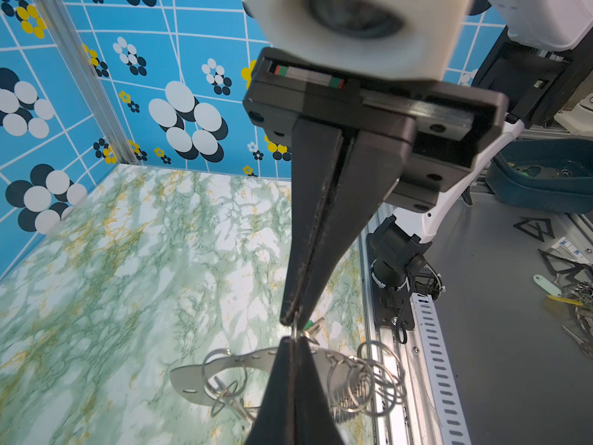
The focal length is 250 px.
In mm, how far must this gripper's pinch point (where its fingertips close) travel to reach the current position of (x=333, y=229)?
46

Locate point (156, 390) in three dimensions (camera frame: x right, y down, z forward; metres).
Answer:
(-0.213, 0.237, 0.388)

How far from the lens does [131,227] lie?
58.0cm

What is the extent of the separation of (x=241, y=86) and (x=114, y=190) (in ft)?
1.410

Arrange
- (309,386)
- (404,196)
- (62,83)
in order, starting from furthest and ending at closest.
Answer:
(62,83) > (404,196) > (309,386)

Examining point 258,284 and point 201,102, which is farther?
point 201,102

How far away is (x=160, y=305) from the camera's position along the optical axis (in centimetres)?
46.9

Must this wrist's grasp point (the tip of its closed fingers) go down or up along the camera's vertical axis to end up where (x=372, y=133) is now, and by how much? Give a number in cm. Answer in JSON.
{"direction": "up", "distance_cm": 7.6}

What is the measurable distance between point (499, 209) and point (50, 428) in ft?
3.196

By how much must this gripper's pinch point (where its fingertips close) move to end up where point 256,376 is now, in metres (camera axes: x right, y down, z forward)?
(-0.061, 0.181, 0.307)

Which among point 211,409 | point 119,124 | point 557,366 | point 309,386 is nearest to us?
point 309,386

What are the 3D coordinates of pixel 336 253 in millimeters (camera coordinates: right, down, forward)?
(15, 11, 95)

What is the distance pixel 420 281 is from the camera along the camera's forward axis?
0.516 m

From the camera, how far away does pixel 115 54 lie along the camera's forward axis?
57.6cm

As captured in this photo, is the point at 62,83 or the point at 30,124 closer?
the point at 30,124

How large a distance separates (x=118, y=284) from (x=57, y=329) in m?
0.103

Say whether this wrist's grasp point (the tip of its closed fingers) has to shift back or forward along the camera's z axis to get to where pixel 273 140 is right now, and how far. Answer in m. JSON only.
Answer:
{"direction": "forward", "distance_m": 0.037}

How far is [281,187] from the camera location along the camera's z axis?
694 millimetres

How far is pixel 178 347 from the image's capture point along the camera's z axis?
1.396 ft

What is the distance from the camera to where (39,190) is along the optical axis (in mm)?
551

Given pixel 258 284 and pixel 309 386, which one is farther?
pixel 258 284

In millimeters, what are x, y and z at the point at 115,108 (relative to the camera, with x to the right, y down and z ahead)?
(-515, -304, 675)

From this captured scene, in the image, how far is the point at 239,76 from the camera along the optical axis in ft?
1.919

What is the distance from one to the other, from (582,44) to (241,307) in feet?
1.831

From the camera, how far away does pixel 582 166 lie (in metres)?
0.680

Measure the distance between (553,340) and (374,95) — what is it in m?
0.608

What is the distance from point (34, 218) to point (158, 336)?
422 millimetres
